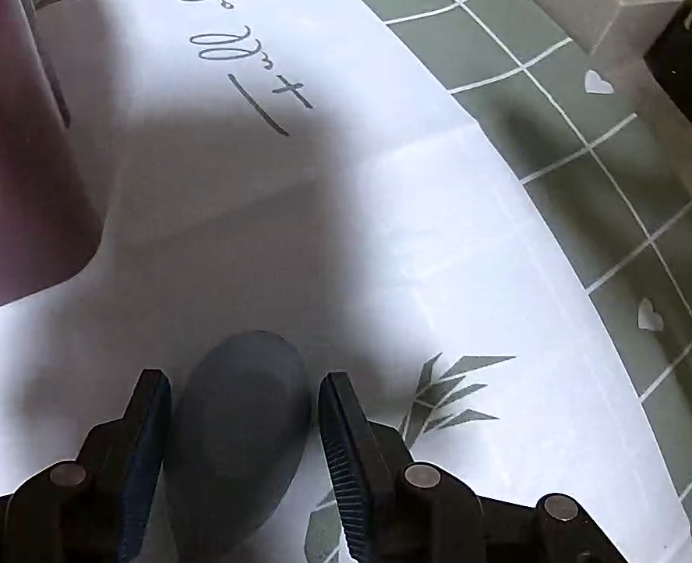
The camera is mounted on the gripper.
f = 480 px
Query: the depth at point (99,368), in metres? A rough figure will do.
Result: 0.12 metres
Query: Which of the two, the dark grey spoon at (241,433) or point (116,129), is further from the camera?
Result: point (116,129)
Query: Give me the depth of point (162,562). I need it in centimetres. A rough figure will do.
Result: 10 centimetres
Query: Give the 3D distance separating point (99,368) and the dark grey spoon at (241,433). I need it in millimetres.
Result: 45 millimetres
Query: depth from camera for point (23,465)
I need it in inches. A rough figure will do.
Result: 4 inches
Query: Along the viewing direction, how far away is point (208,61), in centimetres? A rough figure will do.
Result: 17 centimetres
